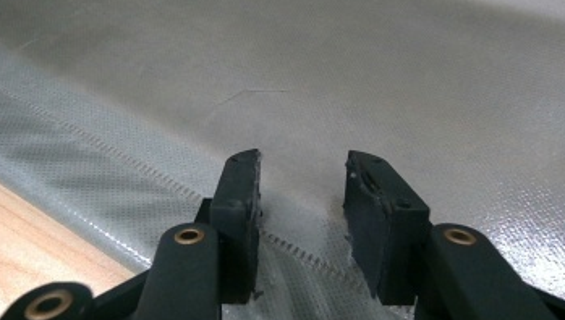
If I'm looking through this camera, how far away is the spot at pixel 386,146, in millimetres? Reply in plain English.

The spot at pixel 386,146 sits about 141 millimetres away.

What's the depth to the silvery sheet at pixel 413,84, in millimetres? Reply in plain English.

Roughly 164 millimetres from the viewpoint.

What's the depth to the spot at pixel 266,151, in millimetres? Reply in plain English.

About 140 millimetres.

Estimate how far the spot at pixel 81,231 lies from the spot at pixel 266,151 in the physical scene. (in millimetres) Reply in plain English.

The distance is about 70 millimetres.

